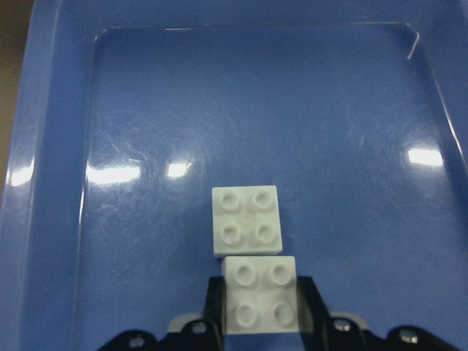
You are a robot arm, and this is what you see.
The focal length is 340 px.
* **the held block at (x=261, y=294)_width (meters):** 0.03
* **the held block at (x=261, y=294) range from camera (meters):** 0.15
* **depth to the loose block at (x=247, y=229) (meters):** 0.16
